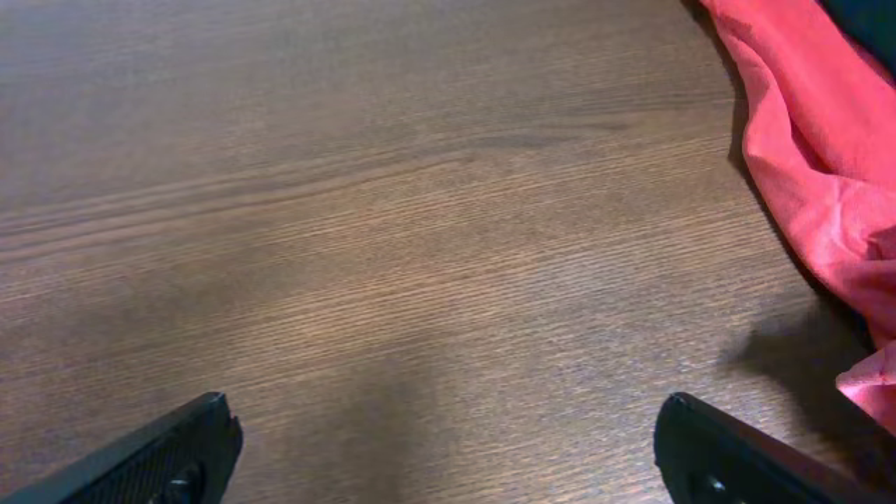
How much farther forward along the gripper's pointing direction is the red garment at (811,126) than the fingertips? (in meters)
The red garment at (811,126) lies ahead of the gripper tips, along the gripper axis, by 0.184 m.
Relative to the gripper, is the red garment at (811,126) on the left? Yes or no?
no
